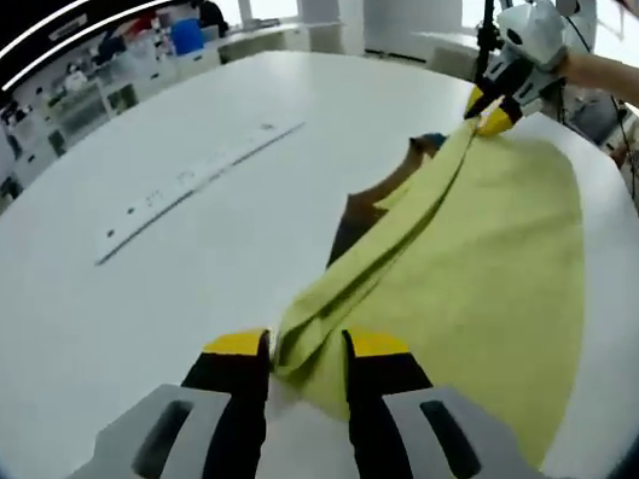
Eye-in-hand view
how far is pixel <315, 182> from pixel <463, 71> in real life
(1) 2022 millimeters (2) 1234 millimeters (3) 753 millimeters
(1)
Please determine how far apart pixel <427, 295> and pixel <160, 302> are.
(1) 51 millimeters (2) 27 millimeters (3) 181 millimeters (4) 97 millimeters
(3)
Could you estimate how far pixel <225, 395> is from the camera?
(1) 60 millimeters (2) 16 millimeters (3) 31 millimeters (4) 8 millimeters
(1)
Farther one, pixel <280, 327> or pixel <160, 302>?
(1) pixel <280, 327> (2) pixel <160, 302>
(2)
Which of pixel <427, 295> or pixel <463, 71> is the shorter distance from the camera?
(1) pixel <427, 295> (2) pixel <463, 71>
(1)
